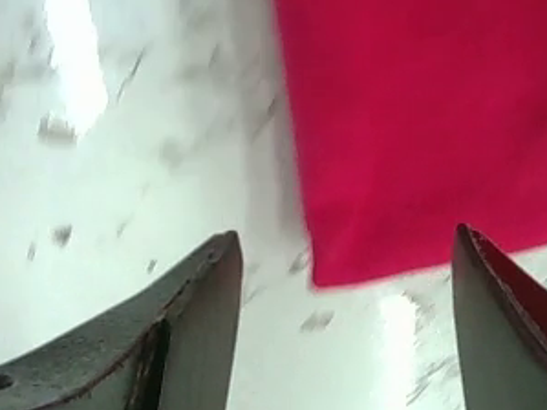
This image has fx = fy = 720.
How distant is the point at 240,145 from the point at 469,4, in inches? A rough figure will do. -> 3 inches
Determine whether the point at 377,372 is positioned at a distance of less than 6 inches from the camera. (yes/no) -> no
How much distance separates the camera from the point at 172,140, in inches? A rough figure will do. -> 8 inches
